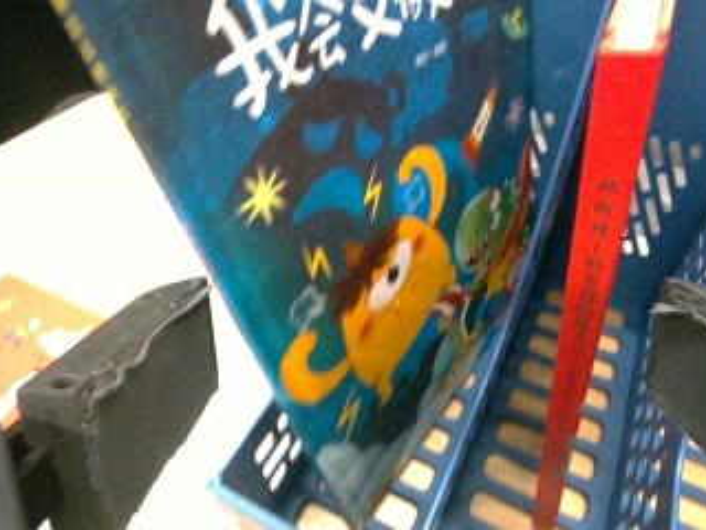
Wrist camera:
Query: Say the depth of the upright red book @ column 601, row 255. Roughly is fine. Write numbers in words.
Result: Eleven centimetres.
Query: How long would a straight line from the upright red book @ column 601, row 255 to the spot at column 488, row 237 be? Roughly is fine. Write numbers in words.
Result: Seventeen centimetres.
Query: Tell me: the spot at column 616, row 91 or the spot at column 257, row 336, which is nearer the camera?
Result: The spot at column 616, row 91.
